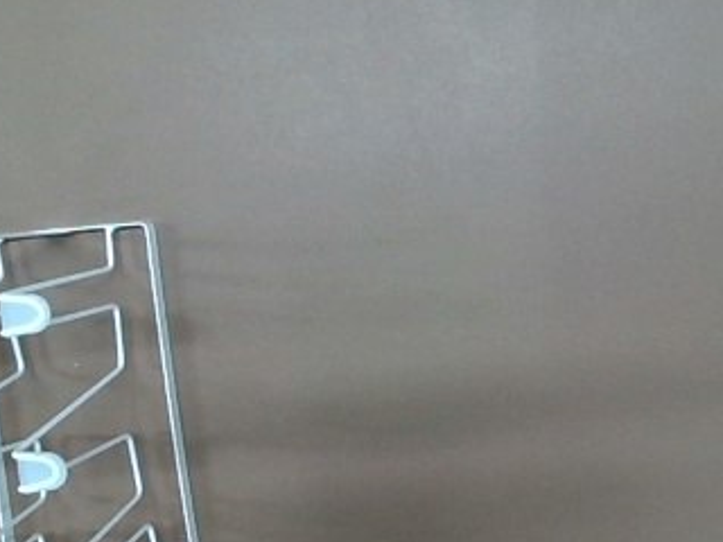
the point at column 39, row 376 distance from lens = 0.596 m
the point at column 89, row 299 depth (from camera) = 0.588 m
depth reading for the point at column 152, row 312 = 0.584 m
the point at column 439, row 418 depth (from camera) = 0.572 m
the point at column 105, row 427 depth from viewpoint = 0.595 m
range to the point at column 229, row 285 = 0.578 m
